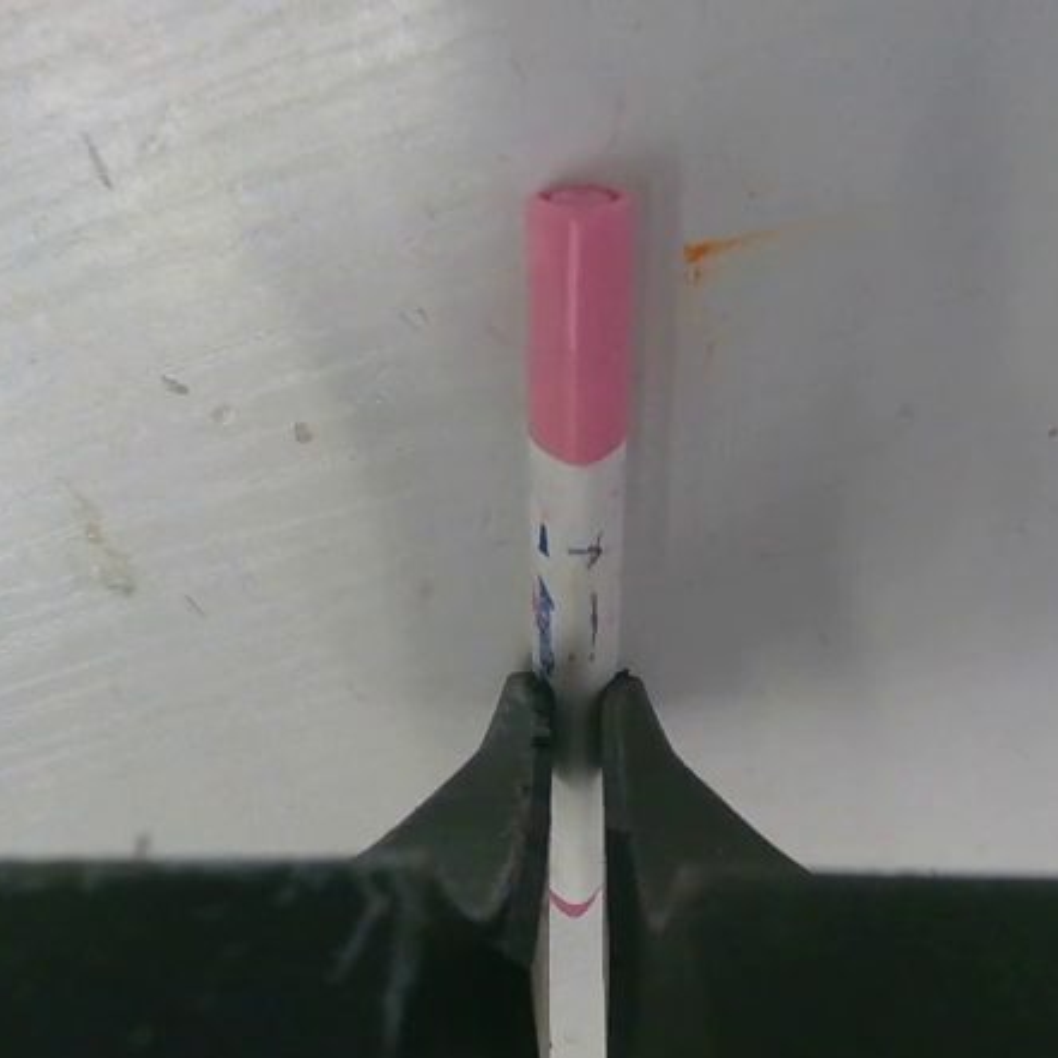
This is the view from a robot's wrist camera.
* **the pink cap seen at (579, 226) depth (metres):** 0.102
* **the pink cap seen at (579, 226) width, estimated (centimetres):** 1.2
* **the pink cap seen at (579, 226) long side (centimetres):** 3.2
